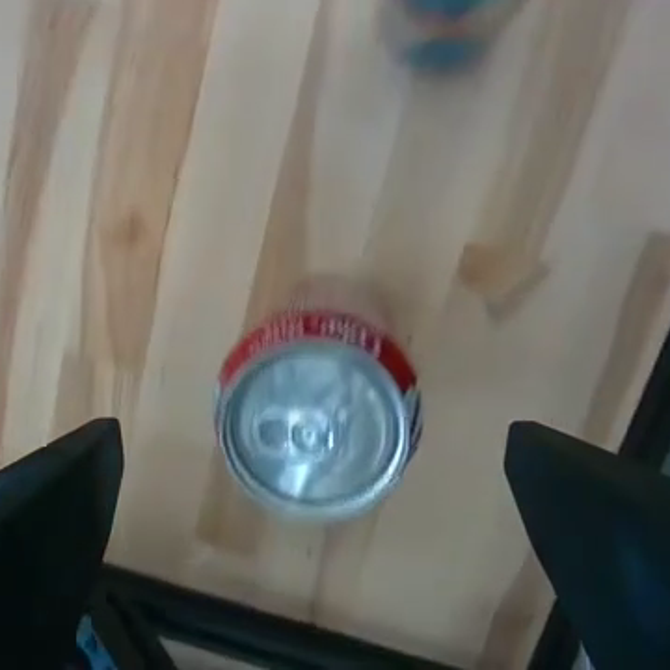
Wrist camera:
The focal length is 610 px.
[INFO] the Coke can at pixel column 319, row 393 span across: 6.2 centimetres
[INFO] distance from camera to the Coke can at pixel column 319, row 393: 17.0 centimetres
